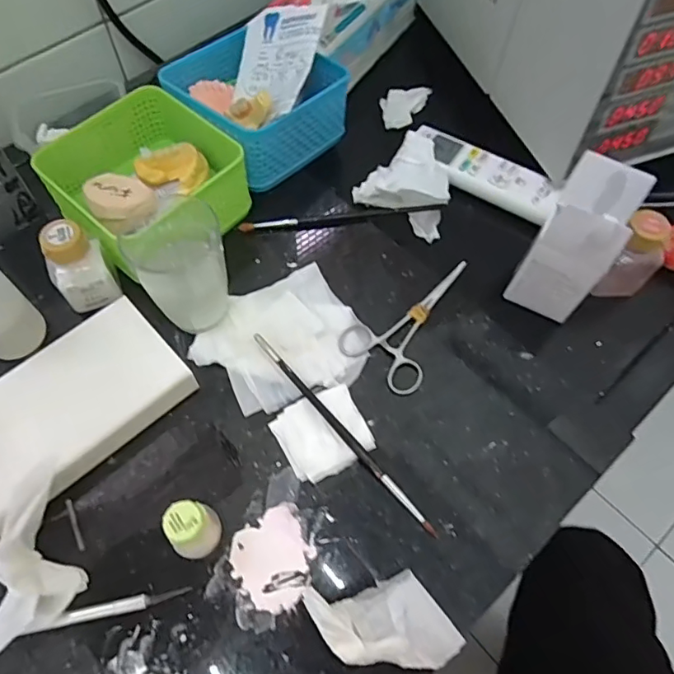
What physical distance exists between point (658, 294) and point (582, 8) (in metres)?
0.241

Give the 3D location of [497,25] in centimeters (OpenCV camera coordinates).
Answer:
(14.5, -28.2, 49.4)

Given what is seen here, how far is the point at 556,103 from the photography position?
0.458m

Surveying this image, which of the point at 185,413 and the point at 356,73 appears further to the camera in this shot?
the point at 356,73

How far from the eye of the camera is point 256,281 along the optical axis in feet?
1.431

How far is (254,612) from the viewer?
0.316 meters

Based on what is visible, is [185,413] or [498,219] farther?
[498,219]

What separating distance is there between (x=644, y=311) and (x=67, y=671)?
1.656 ft

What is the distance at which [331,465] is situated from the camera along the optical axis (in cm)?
35.8

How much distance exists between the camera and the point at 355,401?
1.260 feet

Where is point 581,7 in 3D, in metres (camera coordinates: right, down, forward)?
(0.180, -0.244, 0.407)

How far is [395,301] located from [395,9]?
356 millimetres

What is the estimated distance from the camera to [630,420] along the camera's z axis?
0.396m

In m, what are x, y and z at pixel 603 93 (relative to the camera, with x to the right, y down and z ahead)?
(0.202, -0.184, 0.416)

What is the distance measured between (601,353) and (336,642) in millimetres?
304

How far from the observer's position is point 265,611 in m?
0.317

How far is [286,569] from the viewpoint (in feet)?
1.081

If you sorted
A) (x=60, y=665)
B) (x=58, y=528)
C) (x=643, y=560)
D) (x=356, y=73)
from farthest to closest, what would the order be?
(x=643, y=560) → (x=356, y=73) → (x=58, y=528) → (x=60, y=665)

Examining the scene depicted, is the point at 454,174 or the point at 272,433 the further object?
the point at 454,174

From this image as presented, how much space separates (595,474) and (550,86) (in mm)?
319

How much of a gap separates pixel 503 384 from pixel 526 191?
0.201 metres

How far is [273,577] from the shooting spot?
32.7 cm

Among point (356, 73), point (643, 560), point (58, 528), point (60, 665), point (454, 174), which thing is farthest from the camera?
point (643, 560)
